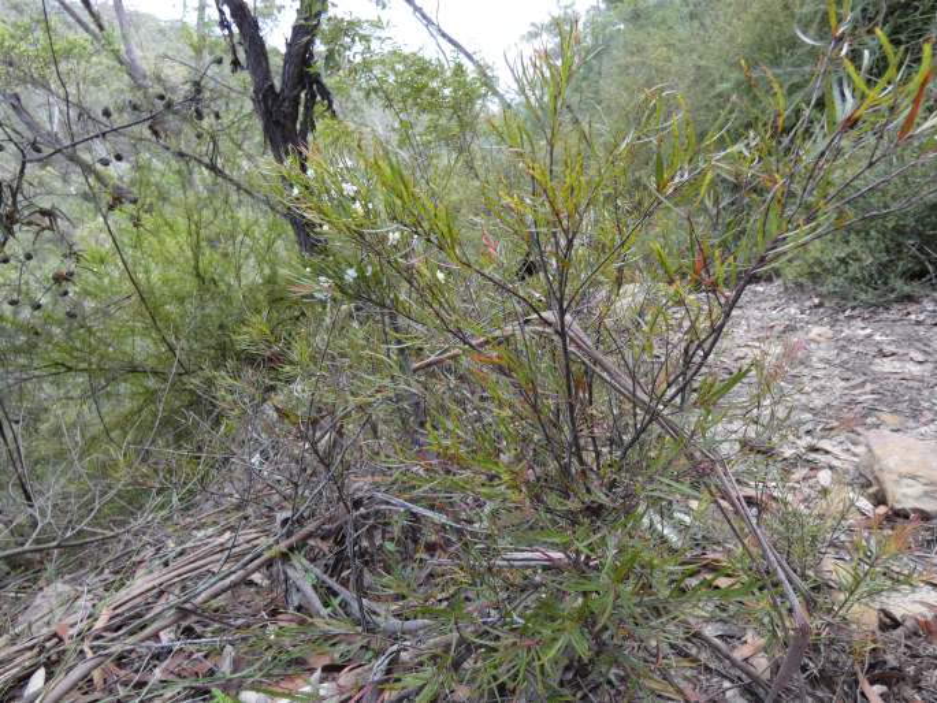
1. What's the range from the camera to the rock at x=52, y=607?
~1152 mm
